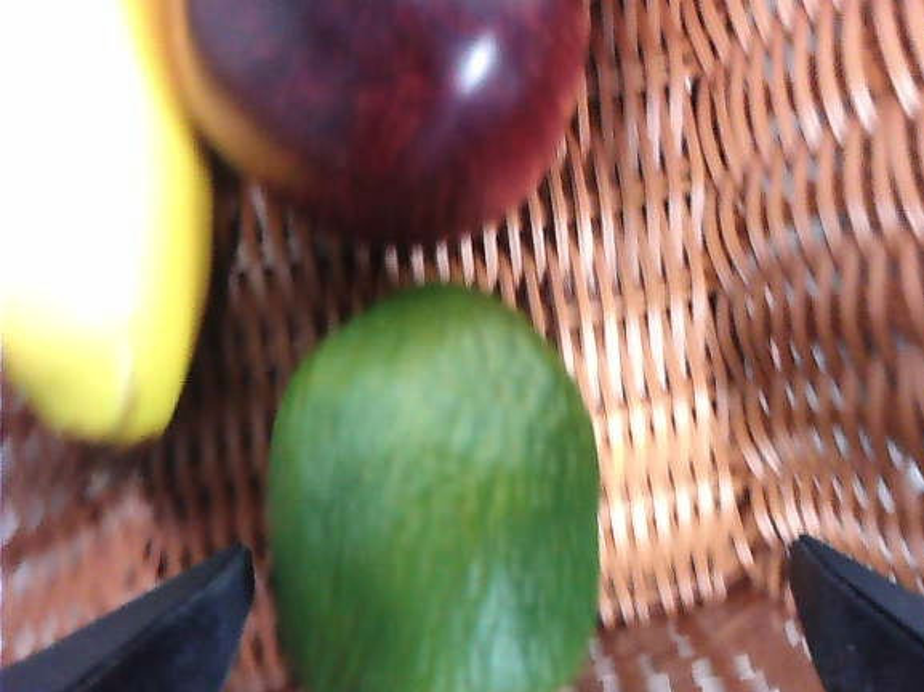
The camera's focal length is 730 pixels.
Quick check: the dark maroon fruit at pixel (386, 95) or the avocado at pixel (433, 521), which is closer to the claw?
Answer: Of the two candidates, the dark maroon fruit at pixel (386, 95) and the avocado at pixel (433, 521), the one nearest the TCP is the avocado.
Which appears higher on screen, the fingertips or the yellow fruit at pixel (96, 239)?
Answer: In the frame, the yellow fruit at pixel (96, 239) appears higher than the fingertips.
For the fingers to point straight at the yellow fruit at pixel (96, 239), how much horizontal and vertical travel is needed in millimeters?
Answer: In the wrist camera view, aligning the jaws with the yellow fruit at pixel (96, 239) takes a move of 70 mm to the left and 52 mm up.
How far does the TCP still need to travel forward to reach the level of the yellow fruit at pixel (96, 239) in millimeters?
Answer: In the gripper's forward direction, the gap from the tips to the yellow fruit at pixel (96, 239) measures 14 mm.
